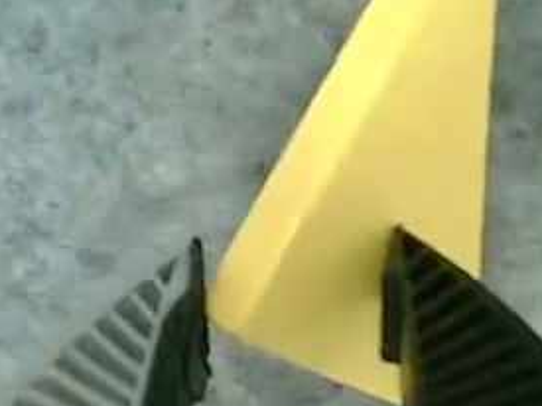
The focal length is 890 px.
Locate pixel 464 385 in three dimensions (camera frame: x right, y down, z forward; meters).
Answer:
(0.021, 0.020, 0.096)

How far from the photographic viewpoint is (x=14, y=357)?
143 mm

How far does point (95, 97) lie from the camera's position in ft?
0.387

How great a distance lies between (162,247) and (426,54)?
4.7 centimetres

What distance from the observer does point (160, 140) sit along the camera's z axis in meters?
0.121

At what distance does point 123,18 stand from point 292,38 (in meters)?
0.022

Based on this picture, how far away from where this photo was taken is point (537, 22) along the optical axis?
112 millimetres

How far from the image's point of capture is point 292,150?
120 mm

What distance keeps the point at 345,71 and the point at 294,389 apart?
0.056m

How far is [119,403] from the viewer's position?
96 mm

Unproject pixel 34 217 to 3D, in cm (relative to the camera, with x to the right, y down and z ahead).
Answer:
(-3.4, 0.2, 12.9)

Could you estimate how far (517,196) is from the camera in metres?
0.125

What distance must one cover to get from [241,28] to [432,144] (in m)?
0.030

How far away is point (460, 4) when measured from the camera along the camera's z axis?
0.109 m

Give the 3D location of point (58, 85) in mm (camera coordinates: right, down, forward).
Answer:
(-28, -15, 117)

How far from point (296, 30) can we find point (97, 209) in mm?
39

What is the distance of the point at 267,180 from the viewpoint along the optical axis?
0.404ft

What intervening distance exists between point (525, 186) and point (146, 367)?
0.192ft
